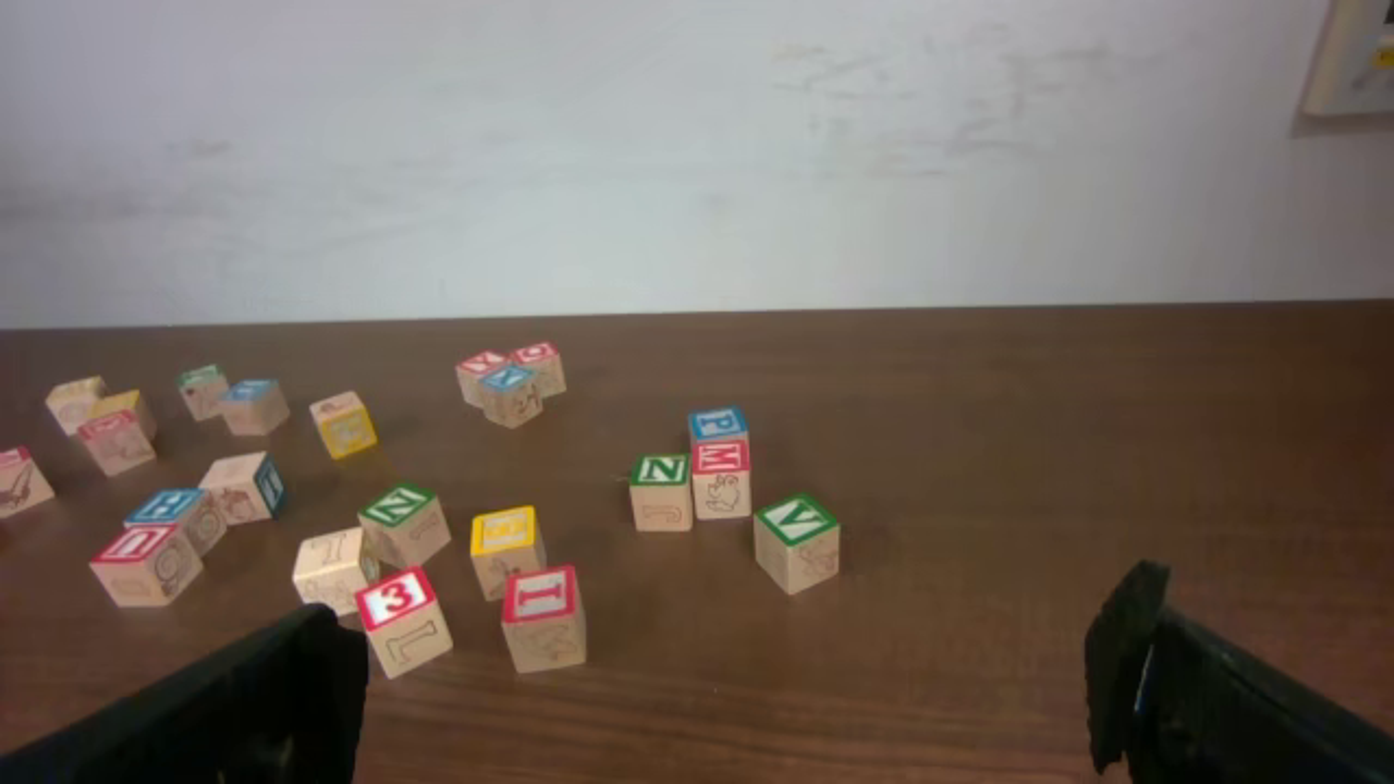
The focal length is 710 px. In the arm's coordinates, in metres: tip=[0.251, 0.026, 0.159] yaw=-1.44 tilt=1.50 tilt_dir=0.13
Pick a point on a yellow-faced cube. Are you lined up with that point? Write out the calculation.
Yellow-faced cube: pixel (340, 412)
Where the gripper would land if lowered straight down: below the picture
Gap right in the picture: about -0.248 m
Gap up in the picture: about 0.335 m
Picture right, in the arm's axes = (cos(yaw), sin(yaw)) = (cos(-1.44), sin(-1.44)) = (0.130, -0.991)
Picture up, in the arm's axes = (-sin(yaw), cos(yaw)) = (0.991, 0.130)
Move = gap right * picture right + gap up * picture up = -0.248 * (0.130, -0.991) + 0.335 * (0.991, 0.130) = (0.300, 0.289) m
Target = tip + move = (0.251, 0.026) + (0.300, 0.289) = (0.551, 0.315) m
Length of the move = sqrt(0.300^2 + 0.289^2) = 0.417 m
Lined up (within 0.02 m)? 0.417 >= 0.02, so no
